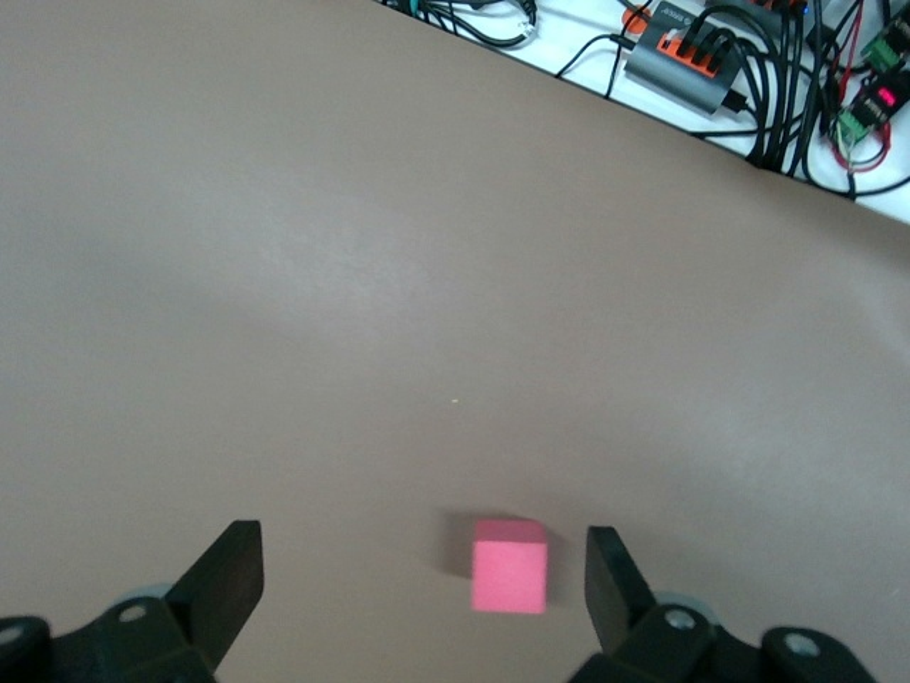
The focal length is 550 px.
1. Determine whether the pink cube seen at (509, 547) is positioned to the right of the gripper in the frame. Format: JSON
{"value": true}
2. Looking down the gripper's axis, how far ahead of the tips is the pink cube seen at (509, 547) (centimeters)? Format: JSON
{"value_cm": 28}
